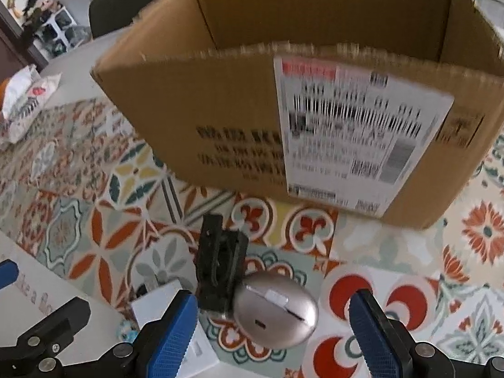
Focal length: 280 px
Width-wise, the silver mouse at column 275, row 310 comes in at 6.0 cm.
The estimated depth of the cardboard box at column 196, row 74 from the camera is 11.7 cm.
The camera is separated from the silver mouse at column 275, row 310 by 17.6 cm.
